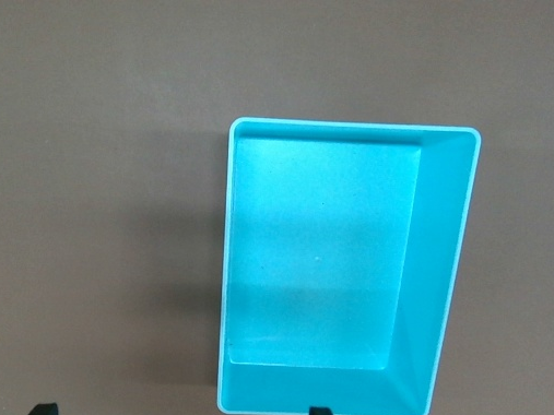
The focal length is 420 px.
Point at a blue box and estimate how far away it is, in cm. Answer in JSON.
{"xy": [345, 217], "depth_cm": 51.6}
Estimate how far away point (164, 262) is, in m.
0.536
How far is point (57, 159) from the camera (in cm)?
51.0
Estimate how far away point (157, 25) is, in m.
0.474
